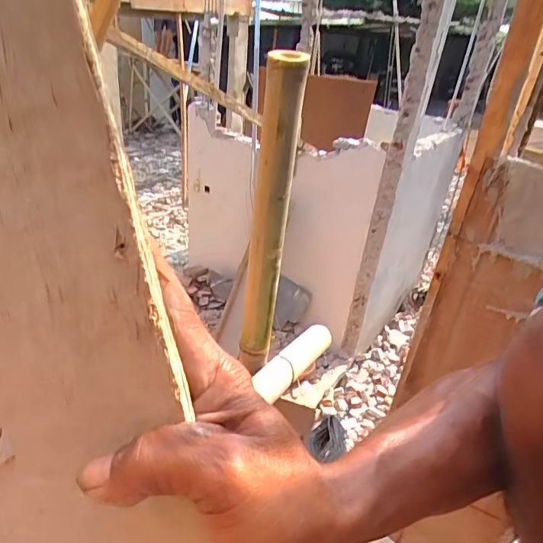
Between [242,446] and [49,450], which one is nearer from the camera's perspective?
[242,446]

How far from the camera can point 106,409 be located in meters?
0.197

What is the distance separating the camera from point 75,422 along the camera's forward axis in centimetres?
20.5

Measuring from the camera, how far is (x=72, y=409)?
0.673ft

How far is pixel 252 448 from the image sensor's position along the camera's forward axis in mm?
175

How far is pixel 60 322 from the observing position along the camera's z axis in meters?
0.205

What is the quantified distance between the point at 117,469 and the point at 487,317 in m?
0.760

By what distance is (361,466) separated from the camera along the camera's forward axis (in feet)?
0.739

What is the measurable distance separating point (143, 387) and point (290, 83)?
505 mm

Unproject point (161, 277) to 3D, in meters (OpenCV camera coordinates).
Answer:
(-0.047, 0.003, 0.187)

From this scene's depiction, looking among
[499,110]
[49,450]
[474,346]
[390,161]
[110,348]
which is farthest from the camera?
[390,161]

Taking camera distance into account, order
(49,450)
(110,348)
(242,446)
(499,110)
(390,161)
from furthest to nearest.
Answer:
(390,161)
(499,110)
(49,450)
(110,348)
(242,446)

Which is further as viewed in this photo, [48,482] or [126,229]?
[48,482]

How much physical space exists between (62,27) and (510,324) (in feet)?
2.589

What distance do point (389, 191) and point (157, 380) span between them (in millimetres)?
2812

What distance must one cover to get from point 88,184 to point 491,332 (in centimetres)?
77.9

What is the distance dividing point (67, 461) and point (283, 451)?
0.108 metres

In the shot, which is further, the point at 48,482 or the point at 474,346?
the point at 474,346

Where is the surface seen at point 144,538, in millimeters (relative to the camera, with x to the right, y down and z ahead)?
(-57, 120, 197)

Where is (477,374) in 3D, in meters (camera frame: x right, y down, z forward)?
(0.153, 0.076, 0.323)

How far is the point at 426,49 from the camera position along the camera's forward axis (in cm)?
247.3

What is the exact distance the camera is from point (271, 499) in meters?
0.166

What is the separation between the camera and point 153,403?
18.6cm
